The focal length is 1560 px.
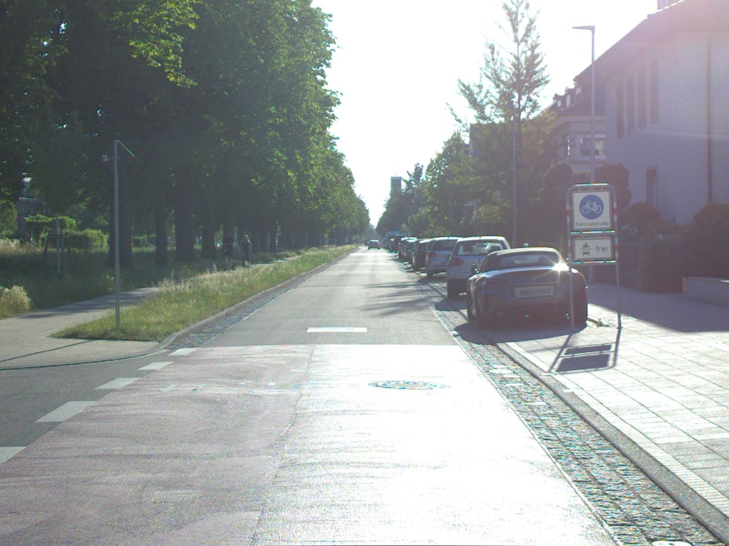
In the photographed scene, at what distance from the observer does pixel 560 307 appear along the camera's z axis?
1013 inches

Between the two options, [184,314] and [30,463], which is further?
[184,314]

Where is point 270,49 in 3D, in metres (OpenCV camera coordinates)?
(-3.46, -8.23, 57.80)

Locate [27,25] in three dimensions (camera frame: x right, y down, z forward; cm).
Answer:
(-783, -573, 3640)

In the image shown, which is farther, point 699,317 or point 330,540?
point 699,317

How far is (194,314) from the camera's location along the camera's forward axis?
99.1 feet

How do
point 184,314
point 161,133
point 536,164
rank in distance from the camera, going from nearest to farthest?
point 184,314, point 161,133, point 536,164

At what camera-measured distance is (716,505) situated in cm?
899

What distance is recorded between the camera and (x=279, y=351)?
2145cm

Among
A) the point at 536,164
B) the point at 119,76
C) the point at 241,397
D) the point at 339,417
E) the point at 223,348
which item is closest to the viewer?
the point at 339,417

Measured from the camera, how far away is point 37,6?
102 ft

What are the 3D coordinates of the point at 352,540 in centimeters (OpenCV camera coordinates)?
(-6, 136, 797)

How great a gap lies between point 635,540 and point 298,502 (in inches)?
79.6

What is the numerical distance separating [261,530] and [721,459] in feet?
12.5

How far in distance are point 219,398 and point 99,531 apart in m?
6.27

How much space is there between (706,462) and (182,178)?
55.7 m

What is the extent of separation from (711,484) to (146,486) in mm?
3512

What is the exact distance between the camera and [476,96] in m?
75.5

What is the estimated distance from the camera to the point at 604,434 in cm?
1252

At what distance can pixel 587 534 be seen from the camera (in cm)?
819

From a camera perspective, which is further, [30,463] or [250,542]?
[30,463]

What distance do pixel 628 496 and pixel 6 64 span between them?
28970 millimetres

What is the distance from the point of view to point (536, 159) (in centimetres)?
7121
